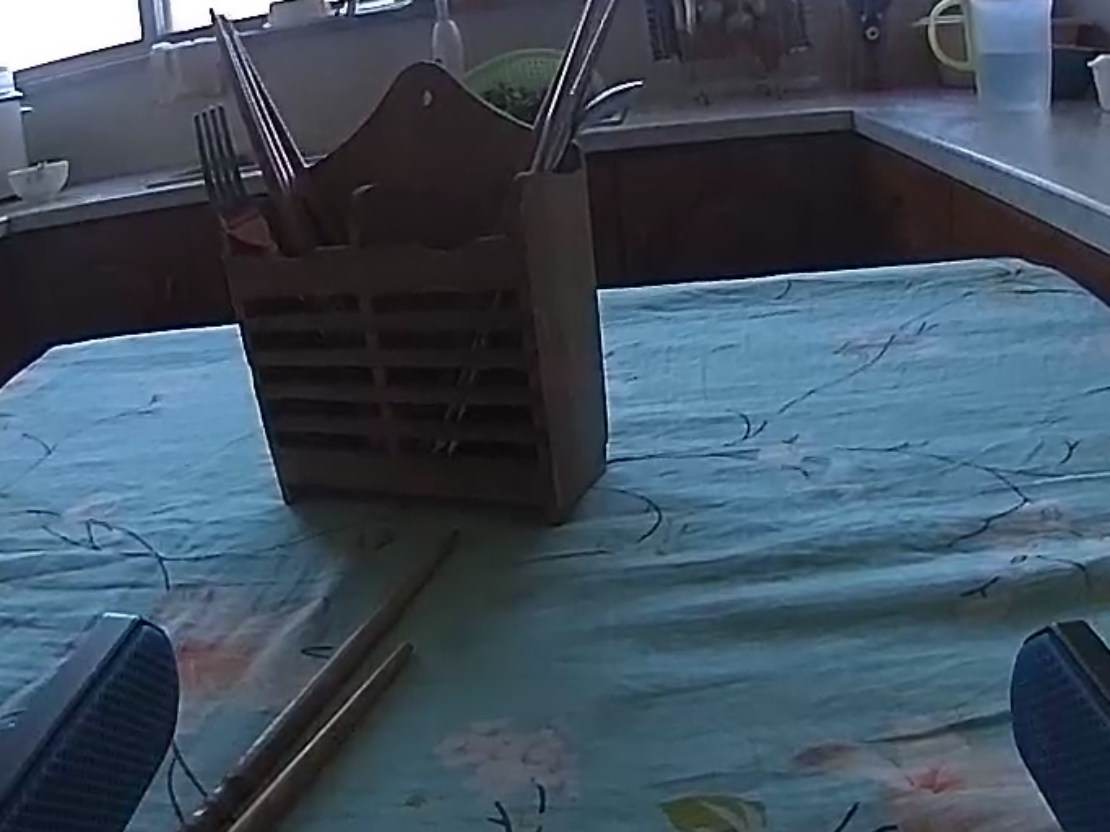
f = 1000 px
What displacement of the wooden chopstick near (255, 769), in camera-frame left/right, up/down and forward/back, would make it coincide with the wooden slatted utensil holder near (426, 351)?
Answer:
28 millimeters to the right, then 109 millimeters up, then 134 millimeters forward
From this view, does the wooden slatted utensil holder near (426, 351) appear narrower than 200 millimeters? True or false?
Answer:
True
